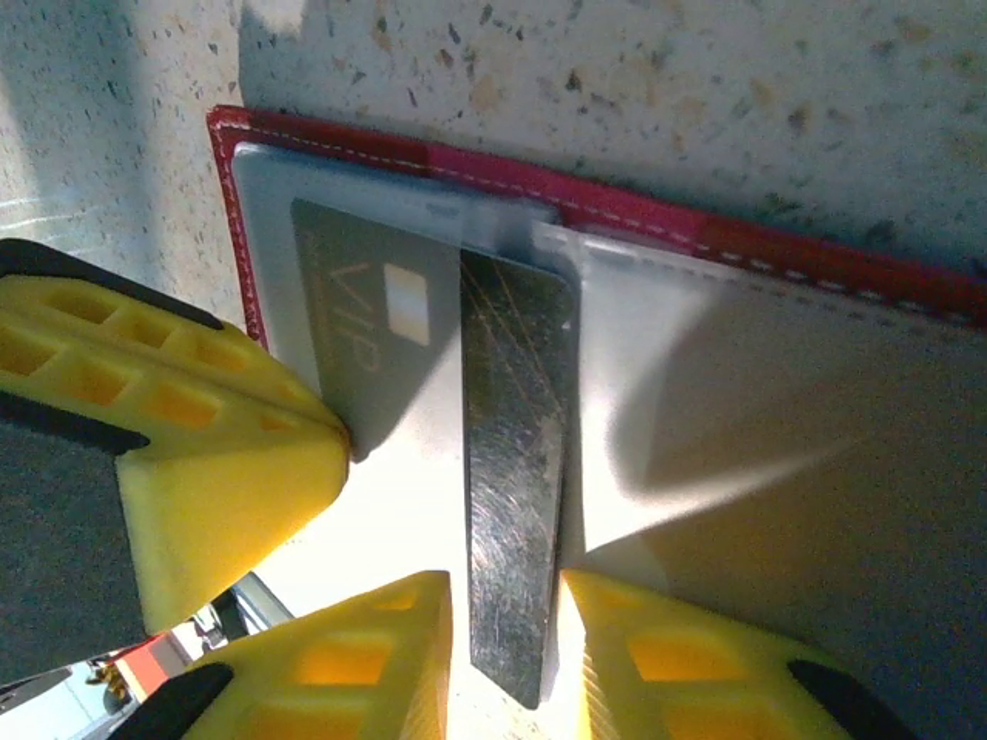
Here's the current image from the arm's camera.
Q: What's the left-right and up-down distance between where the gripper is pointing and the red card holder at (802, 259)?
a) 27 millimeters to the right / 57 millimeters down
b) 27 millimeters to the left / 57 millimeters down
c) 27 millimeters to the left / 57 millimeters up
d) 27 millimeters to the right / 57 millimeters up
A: d
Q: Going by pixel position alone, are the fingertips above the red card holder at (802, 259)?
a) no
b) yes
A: a
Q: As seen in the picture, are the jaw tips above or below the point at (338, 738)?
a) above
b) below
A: a
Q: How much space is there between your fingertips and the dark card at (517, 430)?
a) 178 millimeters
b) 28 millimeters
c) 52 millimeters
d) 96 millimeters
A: b
